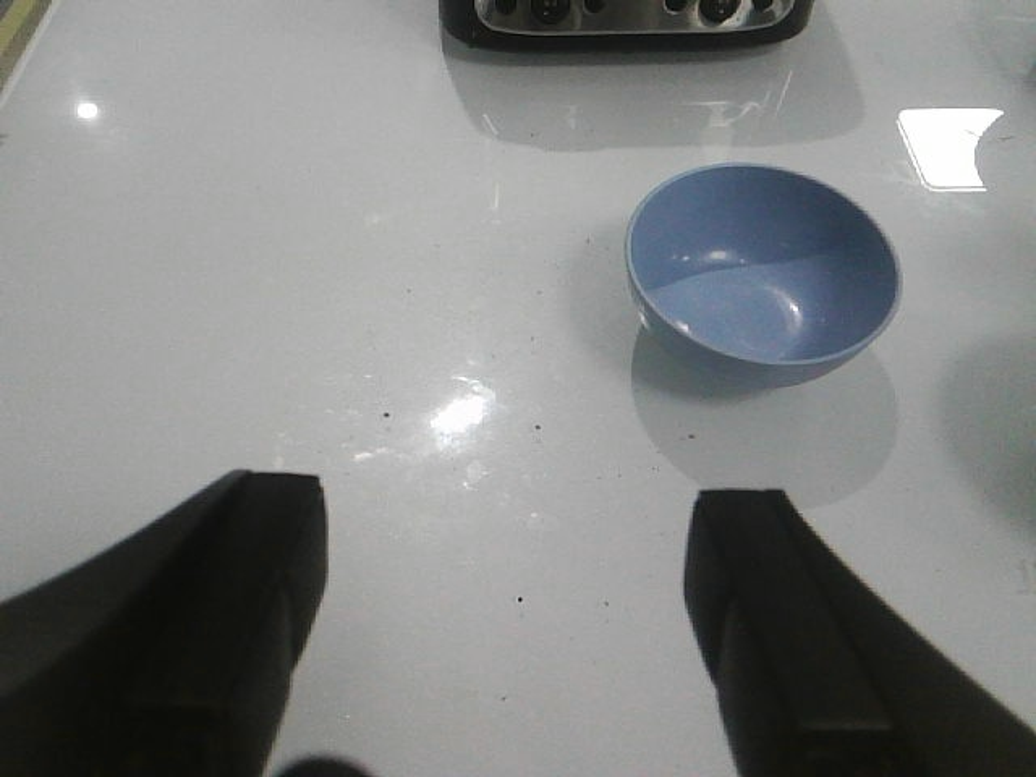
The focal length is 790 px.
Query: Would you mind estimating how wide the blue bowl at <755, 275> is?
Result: My estimate is 13.3 cm.
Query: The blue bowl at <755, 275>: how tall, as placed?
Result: It's 5.6 cm tall.
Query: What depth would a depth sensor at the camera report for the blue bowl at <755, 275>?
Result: Its depth is about 45.2 cm.
